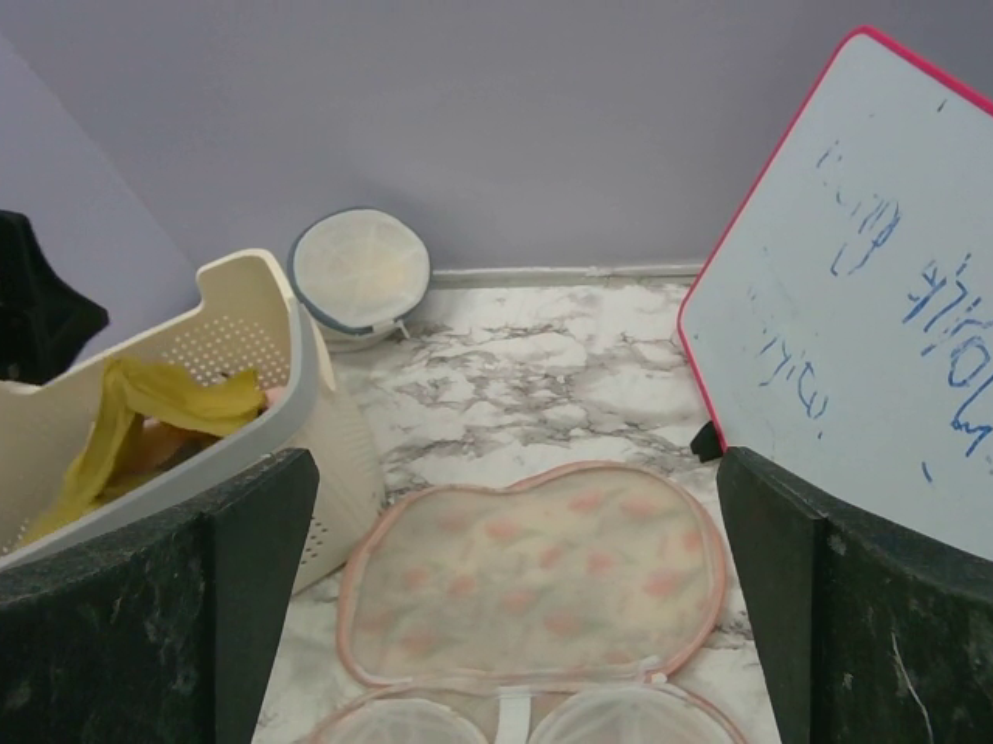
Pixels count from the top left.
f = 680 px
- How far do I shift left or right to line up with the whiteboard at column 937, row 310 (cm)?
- Right 23.3 centimetres
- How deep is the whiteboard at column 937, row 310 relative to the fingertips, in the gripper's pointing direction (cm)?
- About 18.7 centimetres
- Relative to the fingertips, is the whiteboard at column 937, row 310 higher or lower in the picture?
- Higher
